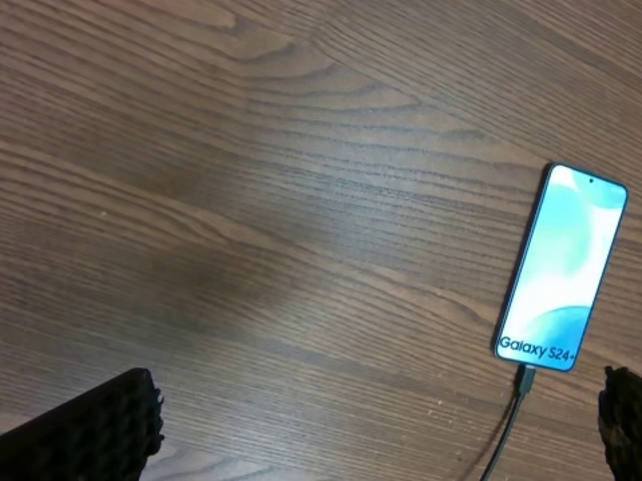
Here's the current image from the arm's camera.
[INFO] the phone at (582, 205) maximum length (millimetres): 156
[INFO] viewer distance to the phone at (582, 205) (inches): 13
